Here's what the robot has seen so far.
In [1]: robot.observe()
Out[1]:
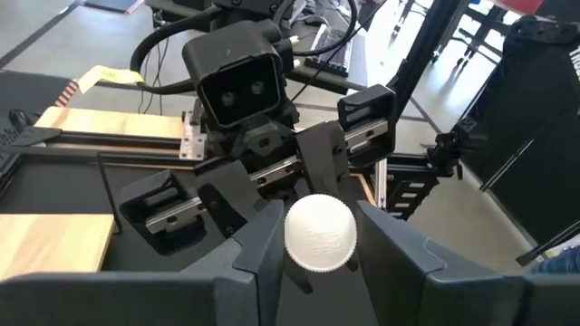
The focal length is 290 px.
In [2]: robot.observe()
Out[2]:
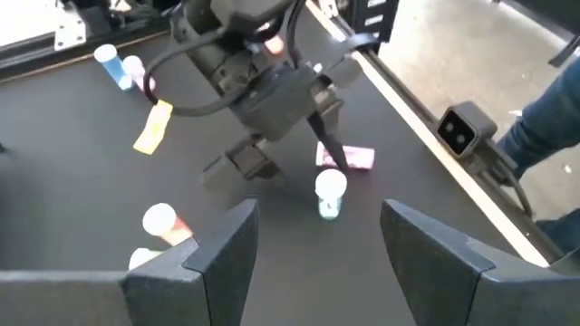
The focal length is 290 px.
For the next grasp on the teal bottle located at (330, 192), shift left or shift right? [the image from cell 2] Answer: right
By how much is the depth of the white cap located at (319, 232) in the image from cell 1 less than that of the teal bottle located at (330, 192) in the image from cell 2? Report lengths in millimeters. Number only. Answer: 168
